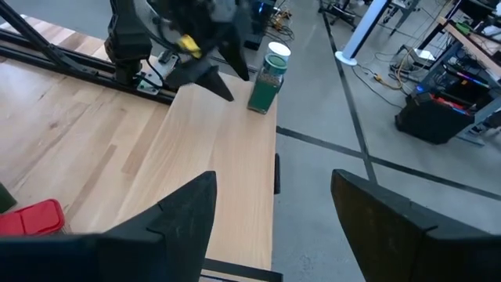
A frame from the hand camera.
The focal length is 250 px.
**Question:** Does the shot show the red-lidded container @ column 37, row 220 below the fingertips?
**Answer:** Yes

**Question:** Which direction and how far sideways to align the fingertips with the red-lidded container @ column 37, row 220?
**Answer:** 0.289 m left

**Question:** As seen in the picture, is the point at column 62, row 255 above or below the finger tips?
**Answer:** Below

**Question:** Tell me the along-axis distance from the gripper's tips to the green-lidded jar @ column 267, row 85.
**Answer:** 0.376 m

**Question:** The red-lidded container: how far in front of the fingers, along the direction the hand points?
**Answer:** 0.175 m

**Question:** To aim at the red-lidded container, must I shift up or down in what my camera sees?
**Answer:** Down

